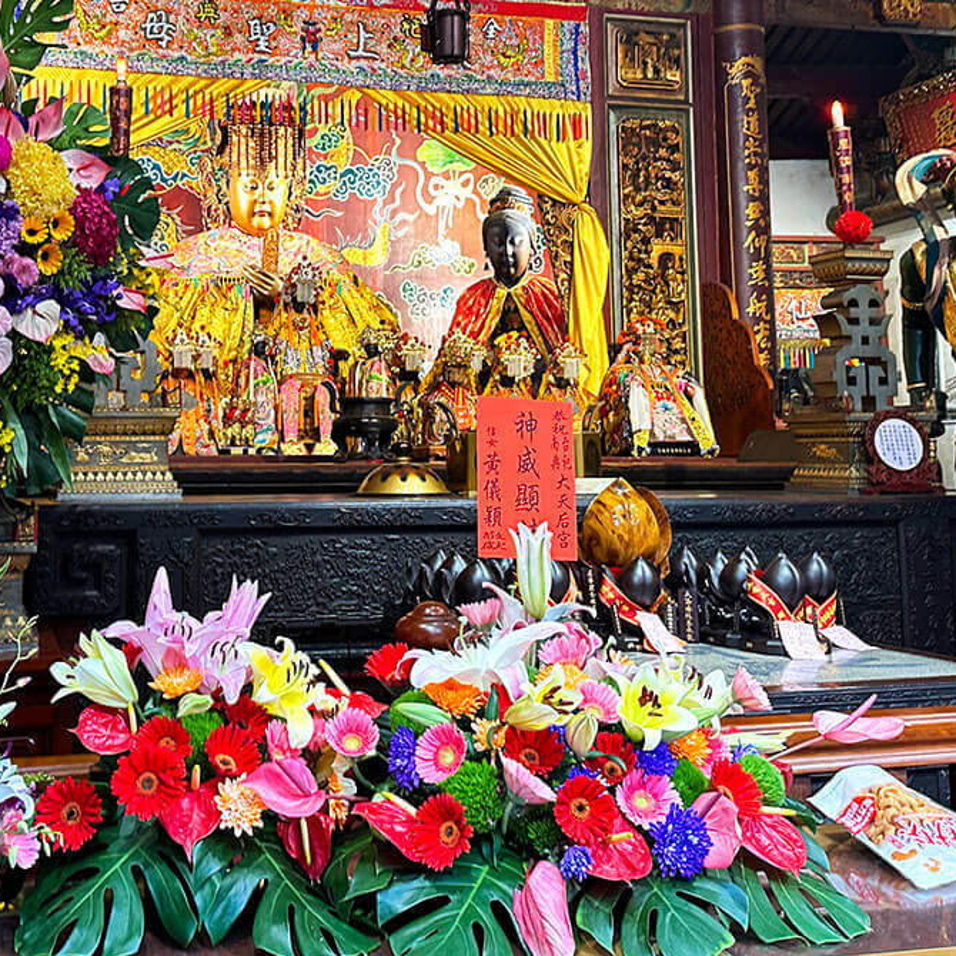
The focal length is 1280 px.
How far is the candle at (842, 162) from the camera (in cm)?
400.8
